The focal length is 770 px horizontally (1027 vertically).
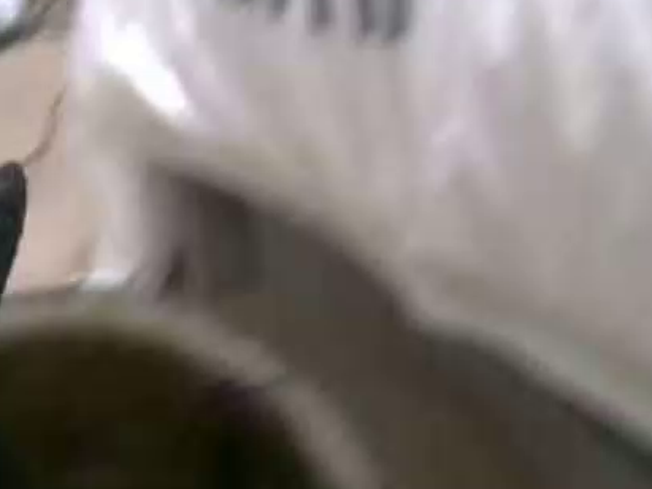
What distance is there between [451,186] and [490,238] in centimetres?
3.8

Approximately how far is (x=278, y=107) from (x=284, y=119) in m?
0.01

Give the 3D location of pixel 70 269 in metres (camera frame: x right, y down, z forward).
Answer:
(-0.383, 0.026, 1.153)

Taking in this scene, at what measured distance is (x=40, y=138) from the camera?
1.49 meters

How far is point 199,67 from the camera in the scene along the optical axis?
0.79 m

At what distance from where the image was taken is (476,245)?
0.53 meters

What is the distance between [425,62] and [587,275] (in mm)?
149

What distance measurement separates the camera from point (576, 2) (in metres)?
0.43

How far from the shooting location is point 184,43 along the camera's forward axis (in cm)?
80.6

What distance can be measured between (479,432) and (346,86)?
1.306 ft

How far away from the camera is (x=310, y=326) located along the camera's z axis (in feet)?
3.35

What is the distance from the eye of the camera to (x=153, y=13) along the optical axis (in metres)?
0.84

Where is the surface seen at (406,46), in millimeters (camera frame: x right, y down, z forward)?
(56, -103, 535)

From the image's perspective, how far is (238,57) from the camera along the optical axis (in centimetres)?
72.4

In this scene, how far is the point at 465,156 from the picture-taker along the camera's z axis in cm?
51.2

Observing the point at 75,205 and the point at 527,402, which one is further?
the point at 75,205

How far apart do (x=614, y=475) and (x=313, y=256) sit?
1.447ft

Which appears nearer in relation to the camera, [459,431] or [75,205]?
[459,431]

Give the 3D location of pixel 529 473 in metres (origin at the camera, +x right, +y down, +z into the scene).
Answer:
(0.209, 0.176, 0.821)

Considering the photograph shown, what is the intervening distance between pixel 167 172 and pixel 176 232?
0.07m
